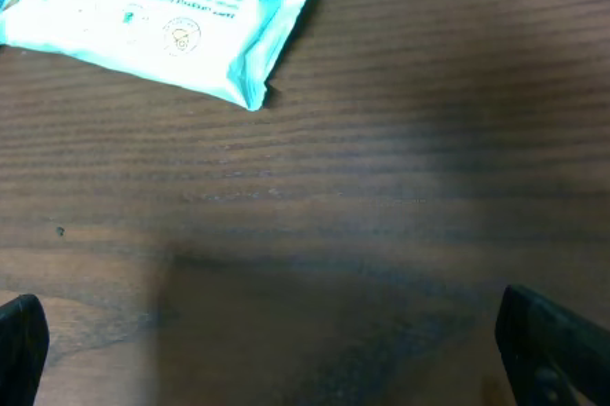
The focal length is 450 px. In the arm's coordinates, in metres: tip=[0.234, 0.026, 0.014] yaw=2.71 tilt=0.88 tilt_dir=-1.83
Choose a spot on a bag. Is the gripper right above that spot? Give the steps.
Bag: pixel (161, 0)
Going straight down, the gripper lands at: (284, 342)
Gap right in the picture: about -0.034 m
Gap up in the picture: about 0.100 m
Picture right, in the arm's axes = (cos(yaw), sin(yaw)) = (cos(2.71), sin(2.71)) = (-0.908, 0.418)
Picture up, in the arm's axes = (-sin(yaw), cos(yaw)) = (-0.418, -0.908)
Move = gap right * picture right + gap up * picture up = -0.034 * (-0.908, 0.418) + 0.100 * (-0.418, -0.908) = (-0.011, -0.105) m
New position = tip + move = (0.234, 0.026) + (-0.011, -0.105) = (0.223, -0.079) m
Distance to move = sqrt((-0.011)^2 + (-0.105)^2) = 0.106 m
Lined up (within 0.02 m)? 0.106 >= 0.02, so no
